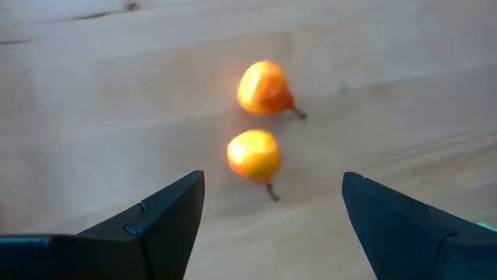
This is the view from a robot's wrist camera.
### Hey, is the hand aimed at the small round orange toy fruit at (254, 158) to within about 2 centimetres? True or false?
true

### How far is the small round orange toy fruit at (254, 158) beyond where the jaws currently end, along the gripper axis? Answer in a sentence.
Depth-wise, along the approach, the small round orange toy fruit at (254, 158) lies in front of the fingers by 3.1 centimetres.

